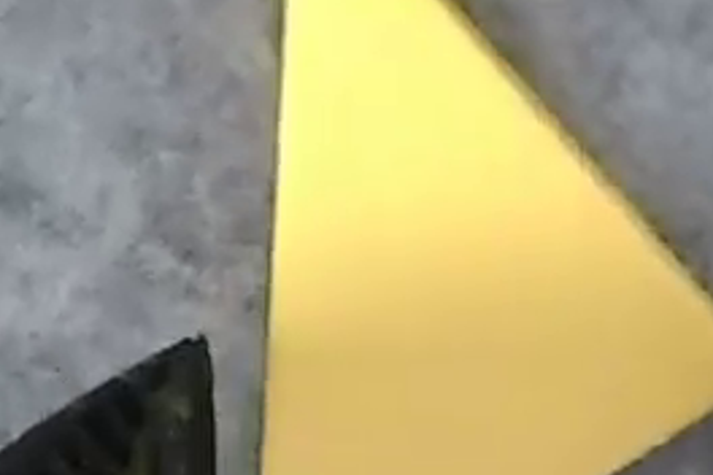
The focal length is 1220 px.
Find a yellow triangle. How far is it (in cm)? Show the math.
Position in the image: (487, 336)
Edges: (274, 269), (700, 292)
Apparent span = √((700 - 274)² + (292 - 269)²) = 427 px
Physical span ≈ 4.1 cm
Depth = focal length · physical span / apparent span = 1220 · 4.1 / 427 = 11.7 cm
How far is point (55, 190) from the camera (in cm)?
12.5
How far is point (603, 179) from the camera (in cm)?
11.7
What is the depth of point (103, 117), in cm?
12.1
